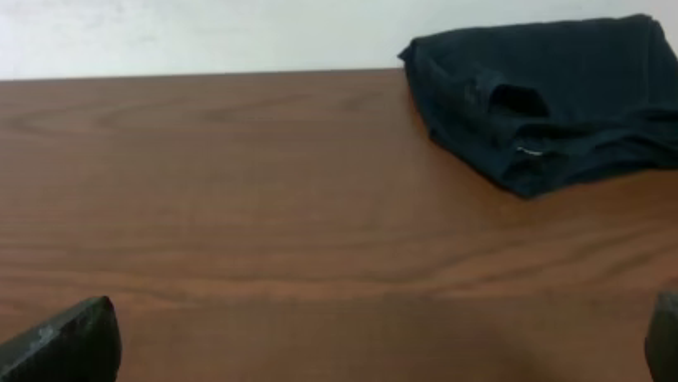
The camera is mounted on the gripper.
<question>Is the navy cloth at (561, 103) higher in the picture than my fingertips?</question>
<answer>Yes</answer>
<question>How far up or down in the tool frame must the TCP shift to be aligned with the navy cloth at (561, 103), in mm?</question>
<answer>91 millimetres down</answer>
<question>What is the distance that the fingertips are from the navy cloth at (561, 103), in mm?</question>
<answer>About 411 millimetres</answer>
